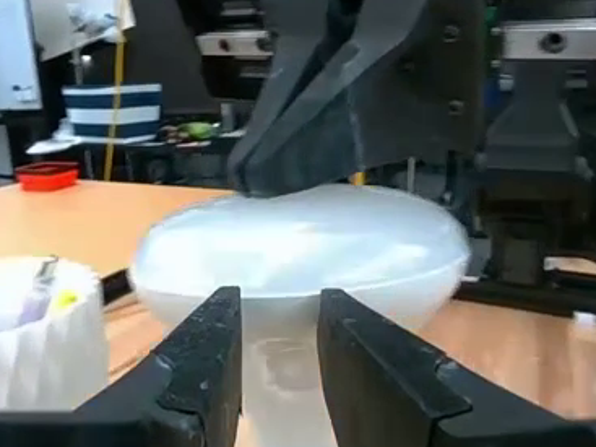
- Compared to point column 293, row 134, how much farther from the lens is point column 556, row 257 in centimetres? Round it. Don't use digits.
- forty-one centimetres
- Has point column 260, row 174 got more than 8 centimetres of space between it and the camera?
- yep
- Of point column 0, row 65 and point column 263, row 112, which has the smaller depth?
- point column 263, row 112
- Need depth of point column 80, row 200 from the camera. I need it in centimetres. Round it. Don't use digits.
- one hundred six centimetres
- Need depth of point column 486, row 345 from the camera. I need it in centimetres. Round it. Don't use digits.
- forty-five centimetres
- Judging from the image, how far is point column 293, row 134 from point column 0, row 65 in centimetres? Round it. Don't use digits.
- four hundred fifteen centimetres
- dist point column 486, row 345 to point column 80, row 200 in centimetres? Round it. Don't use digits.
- eighty-seven centimetres
